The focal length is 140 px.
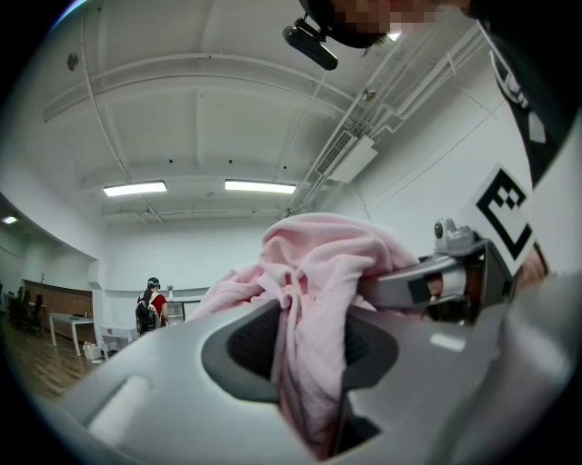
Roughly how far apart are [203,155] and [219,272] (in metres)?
2.24

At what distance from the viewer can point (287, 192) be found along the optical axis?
236.0 centimetres

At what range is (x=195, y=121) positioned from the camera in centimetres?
133.9

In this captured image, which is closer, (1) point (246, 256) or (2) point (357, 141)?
(2) point (357, 141)

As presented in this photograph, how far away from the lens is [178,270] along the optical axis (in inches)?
88.59

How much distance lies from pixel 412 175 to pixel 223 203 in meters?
3.53

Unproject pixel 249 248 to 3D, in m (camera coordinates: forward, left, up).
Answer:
(3.030, 1.013, -0.389)

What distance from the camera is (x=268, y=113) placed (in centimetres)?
157.2

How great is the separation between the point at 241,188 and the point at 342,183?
2.13m

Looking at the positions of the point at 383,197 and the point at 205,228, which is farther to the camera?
the point at 205,228

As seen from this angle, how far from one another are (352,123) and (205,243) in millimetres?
3508

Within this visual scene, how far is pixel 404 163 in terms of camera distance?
1.67m

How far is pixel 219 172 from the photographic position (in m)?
2.07

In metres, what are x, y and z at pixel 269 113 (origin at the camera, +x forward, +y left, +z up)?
(1.587, 0.348, 1.681)

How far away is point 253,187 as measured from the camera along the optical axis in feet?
6.73

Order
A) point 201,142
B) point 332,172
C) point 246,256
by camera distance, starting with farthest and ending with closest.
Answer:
point 246,256 > point 332,172 > point 201,142

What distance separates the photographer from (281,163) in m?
2.34

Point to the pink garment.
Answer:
(317, 263)
